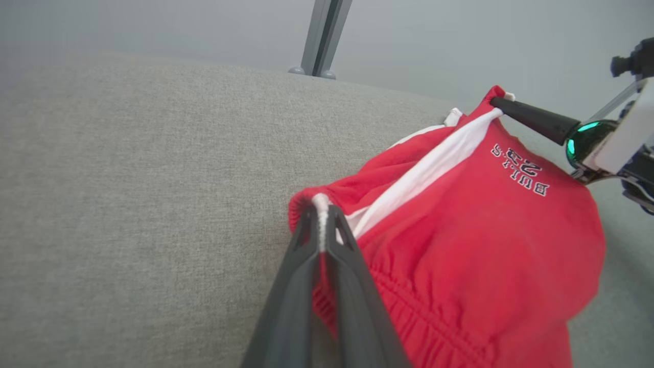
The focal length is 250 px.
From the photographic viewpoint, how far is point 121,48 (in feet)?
1.50

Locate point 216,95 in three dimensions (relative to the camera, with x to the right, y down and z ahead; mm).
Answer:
(-98, -87, 217)

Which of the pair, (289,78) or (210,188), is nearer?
(210,188)

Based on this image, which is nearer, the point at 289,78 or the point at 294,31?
the point at 289,78

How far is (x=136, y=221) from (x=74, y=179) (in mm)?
46

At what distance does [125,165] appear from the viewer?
0.14 meters

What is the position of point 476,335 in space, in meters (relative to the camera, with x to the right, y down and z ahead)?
(0.071, 0.067, 0.117)

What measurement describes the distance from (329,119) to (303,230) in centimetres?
16.9

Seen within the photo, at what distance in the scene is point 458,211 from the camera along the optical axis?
0.17m

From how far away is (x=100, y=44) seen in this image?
1.453ft

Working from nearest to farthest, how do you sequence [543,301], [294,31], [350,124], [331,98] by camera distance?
[543,301] → [350,124] → [331,98] → [294,31]

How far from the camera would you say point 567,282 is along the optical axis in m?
0.16

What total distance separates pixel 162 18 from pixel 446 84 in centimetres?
66.2

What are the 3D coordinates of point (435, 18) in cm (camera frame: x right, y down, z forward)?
(23.2, -38.2, 53.1)

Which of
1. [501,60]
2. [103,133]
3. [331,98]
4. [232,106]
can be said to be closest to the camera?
[103,133]

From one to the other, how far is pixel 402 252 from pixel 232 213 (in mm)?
99

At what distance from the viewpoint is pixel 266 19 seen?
0.47 meters

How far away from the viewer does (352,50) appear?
1.856 feet

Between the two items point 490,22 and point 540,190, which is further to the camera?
point 490,22

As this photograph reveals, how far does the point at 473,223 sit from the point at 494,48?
0.67 m

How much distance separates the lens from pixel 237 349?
0.11 metres

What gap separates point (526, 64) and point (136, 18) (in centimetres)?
90.4

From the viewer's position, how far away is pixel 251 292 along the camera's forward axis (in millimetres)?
121
